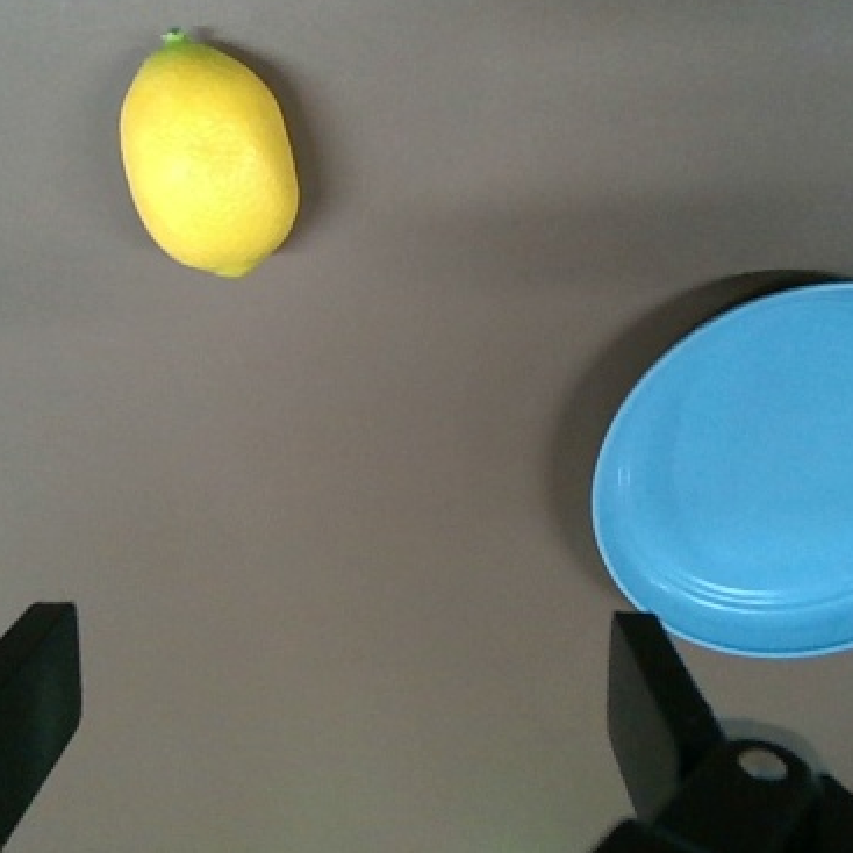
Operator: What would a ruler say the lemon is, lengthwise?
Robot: 0.095 m
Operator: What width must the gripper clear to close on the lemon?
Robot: 0.061 m
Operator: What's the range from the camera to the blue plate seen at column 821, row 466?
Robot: 0.420 m
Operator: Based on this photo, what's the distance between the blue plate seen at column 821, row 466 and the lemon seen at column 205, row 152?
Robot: 0.313 m
